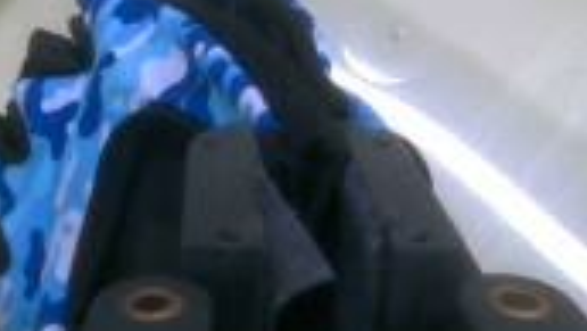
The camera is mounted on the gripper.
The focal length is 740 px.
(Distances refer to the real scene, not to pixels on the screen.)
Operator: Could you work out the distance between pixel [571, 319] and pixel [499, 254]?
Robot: Roughly 9.7 centimetres.
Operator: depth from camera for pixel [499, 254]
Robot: Roughly 16.3 centimetres.
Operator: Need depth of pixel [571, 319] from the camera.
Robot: Roughly 6.8 centimetres.
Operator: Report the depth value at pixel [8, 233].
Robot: Roughly 16.1 centimetres.
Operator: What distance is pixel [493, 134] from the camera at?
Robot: Roughly 17.1 centimetres.
